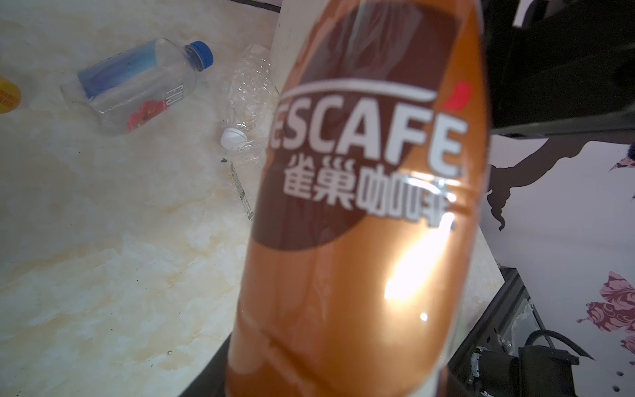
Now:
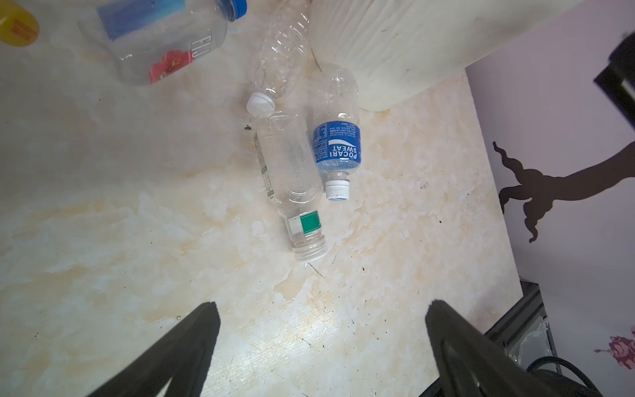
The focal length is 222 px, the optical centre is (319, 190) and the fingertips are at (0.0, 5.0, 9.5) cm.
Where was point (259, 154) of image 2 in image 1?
[236, 181]
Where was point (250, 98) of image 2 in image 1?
[223, 134]
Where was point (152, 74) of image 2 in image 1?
[130, 123]
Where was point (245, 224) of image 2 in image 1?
[229, 249]
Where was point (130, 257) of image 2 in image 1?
[116, 298]
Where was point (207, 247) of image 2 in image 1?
[193, 277]
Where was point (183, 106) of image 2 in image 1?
[161, 148]
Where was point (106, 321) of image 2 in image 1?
[93, 368]
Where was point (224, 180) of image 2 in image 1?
[205, 210]
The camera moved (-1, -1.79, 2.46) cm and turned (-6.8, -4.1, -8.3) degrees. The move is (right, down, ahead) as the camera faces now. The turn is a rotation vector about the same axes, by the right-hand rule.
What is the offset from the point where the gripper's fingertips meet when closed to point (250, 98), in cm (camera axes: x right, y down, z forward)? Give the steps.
In image 1: (223, 134)
Lens distortion: small
Without the rotation = (223, 134) rotated by (6.8, 4.1, 8.3) degrees = (249, 94)
Disparity in y = 94 - 98 = -4 px, too small to triangulate
Depth ≈ 26.7 cm
Right of the camera ≈ -8.3 cm
Down from the camera ≈ -10.4 cm
Offset = (right, down, depth) - fingertips = (-8.3, -10.4, 26.7) - (0.0, 5.0, 9.5) = (-8.3, -15.4, 17.2) cm
Between the fingers? no
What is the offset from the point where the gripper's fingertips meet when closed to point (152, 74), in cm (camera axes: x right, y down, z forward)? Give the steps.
In image 1: (130, 123)
Lens distortion: small
Without the rotation = (130, 123) rotated by (6.8, 4.1, 8.3) degrees = (161, 72)
Disparity in x = 161 - 152 = 9 px, too small to triangulate
Depth ≈ 21.9 cm
Right of the camera ≈ -16.6 cm
Down from the camera ≈ -10.7 cm
Offset = (right, down, depth) - fingertips = (-16.6, -10.7, 21.9) - (0.0, 5.0, 9.5) = (-16.6, -15.7, 12.4) cm
Between the fingers? no
